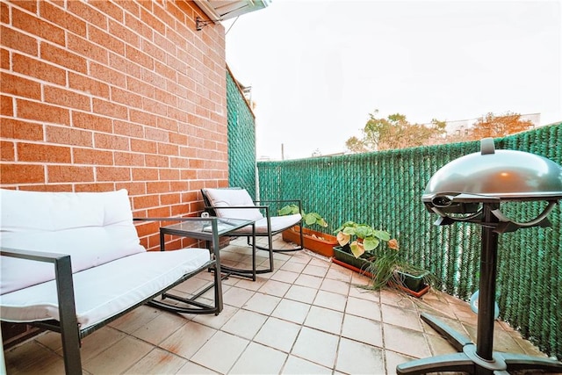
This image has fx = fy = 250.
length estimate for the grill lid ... 1.6 feet
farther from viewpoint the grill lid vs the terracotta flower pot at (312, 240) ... the terracotta flower pot
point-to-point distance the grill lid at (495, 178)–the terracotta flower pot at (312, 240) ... 5.5 feet
